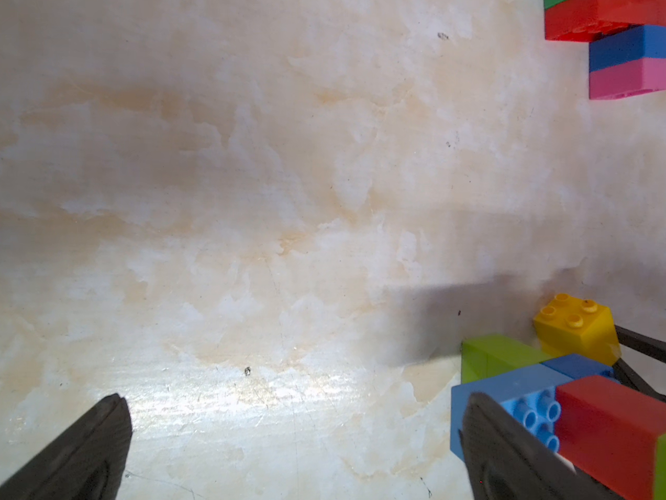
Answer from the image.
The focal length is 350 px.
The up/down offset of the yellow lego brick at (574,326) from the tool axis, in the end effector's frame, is 7.5 centimetres down.
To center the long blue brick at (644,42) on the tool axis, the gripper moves 23.0 centimetres to the right and 8.1 centimetres up.
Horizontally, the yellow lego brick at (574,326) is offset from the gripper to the right.
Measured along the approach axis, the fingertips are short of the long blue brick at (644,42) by 18.9 centimetres.
